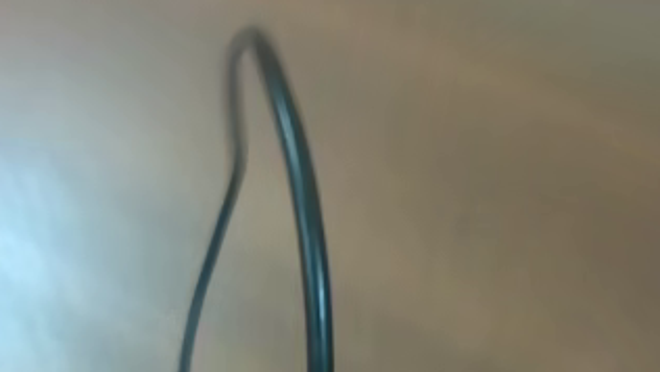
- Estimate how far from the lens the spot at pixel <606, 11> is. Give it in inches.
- approximately 15.3 in
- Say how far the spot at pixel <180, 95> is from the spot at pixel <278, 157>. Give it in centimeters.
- approximately 7.1 cm
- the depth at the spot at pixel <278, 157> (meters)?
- approximately 0.376 m
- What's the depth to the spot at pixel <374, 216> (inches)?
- approximately 14.2 in
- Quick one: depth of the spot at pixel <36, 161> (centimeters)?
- approximately 37.6 cm
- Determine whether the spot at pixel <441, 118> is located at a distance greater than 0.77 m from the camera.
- no
